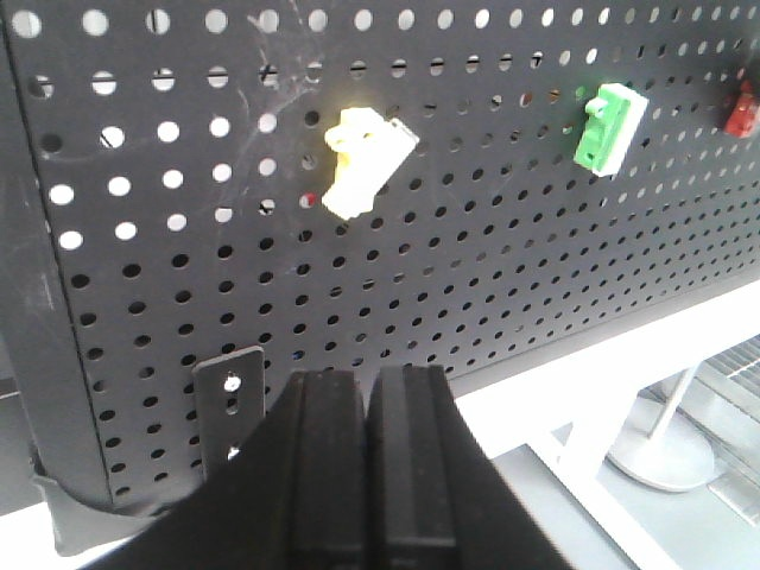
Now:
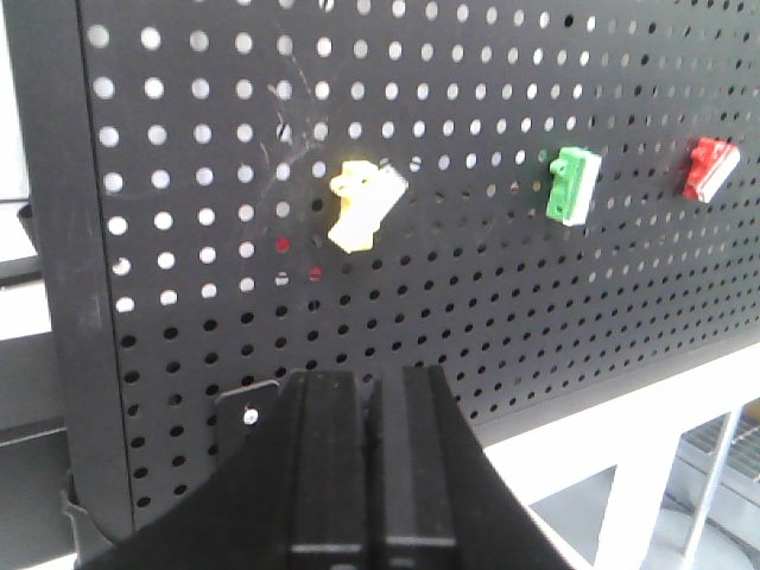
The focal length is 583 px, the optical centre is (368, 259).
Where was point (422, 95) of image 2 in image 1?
[443, 24]
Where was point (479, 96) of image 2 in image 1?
[513, 24]
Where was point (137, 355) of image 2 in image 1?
[99, 332]
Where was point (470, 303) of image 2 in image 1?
[478, 257]
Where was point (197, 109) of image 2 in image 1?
[155, 49]
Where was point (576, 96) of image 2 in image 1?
[628, 22]
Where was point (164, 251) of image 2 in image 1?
[122, 220]
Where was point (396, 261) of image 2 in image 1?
[398, 219]
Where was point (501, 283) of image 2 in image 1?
[514, 235]
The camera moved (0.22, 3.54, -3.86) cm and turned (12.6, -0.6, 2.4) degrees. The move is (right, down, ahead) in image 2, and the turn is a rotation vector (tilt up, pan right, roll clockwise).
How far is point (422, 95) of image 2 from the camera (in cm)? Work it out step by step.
Same point in image 1: (443, 24)
Lens distortion: small
With the camera's turn undone = (443, 24) rotated by (-12.6, 0.6, -2.4) degrees = (438, 160)
Shift in y = 160 - 95 = 65 px
Pixels from centre = 160 - 259 = -99 px
Depth = (focal length × move down - pixels from centre × move ahead) / shift = (583 × 3.54 - (-99) × (-3.86)) / 65 = (2063.82 - 382.14) / 65 = 1681.68 / 65 = 25.9 cm
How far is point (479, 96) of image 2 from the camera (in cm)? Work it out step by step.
Same point in image 1: (513, 24)
Lens distortion: small
With the camera's turn undone = (513, 24) rotated by (-12.6, 0.6, -2.4) degrees = (504, 157)
Shift in y = 157 - 96 = 61 px
Pixels from centre = 157 - 259 = -102 px
Depth = (focal length × move down - pixels from centre × move ahead) / shift = (583 × 3.54 - (-102) × (-3.86)) / 61 = (2063.82 - 393.72) / 61 = 1670.1 / 61 = 27.4 cm
